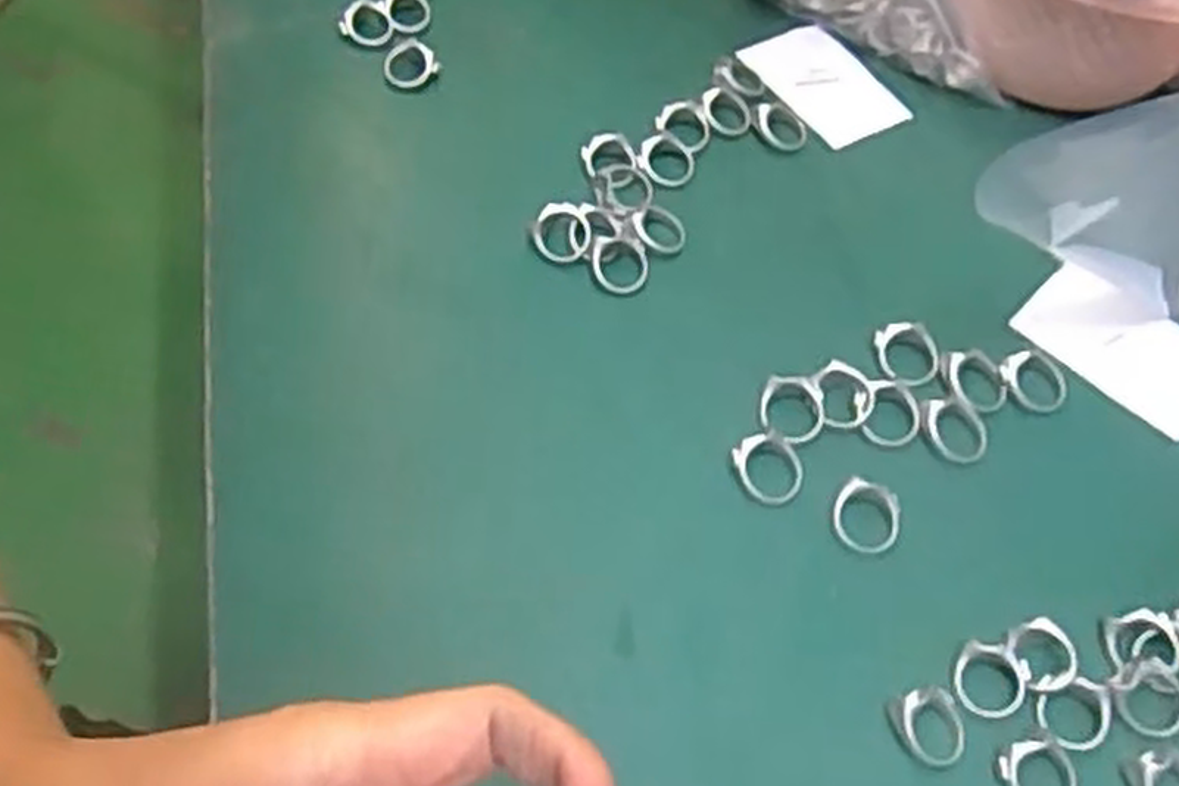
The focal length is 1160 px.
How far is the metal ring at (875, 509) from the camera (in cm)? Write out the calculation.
Edges: (863, 478), (863, 556)
True size ~ 2.8 cm
Size in the image = 556 - 478 = 78 px
Distance from the camera = focal length * true size / size in the image = 1160 * 2.8 / 78 = 41.6 cm
